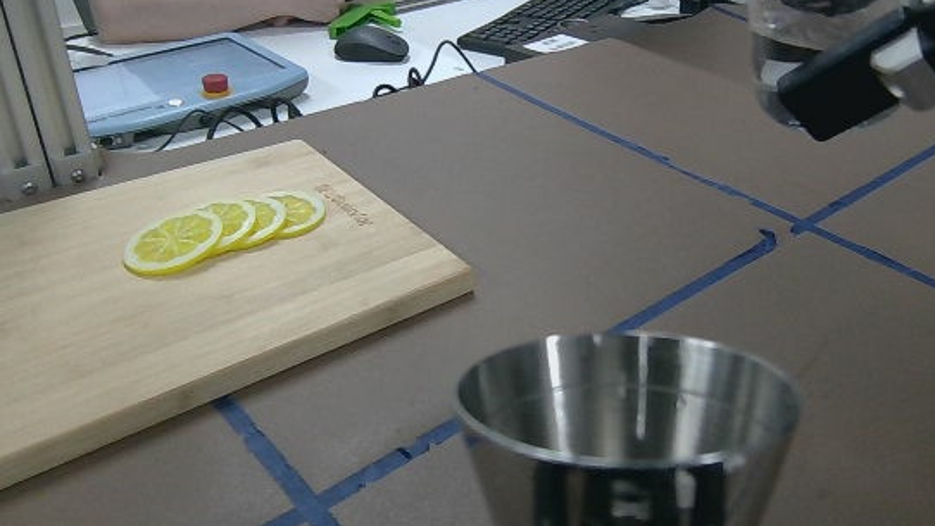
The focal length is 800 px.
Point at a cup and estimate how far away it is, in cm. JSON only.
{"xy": [652, 471], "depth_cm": 9.1}
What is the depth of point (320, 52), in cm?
117.4
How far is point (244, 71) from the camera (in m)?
1.018
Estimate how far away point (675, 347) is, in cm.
13.5
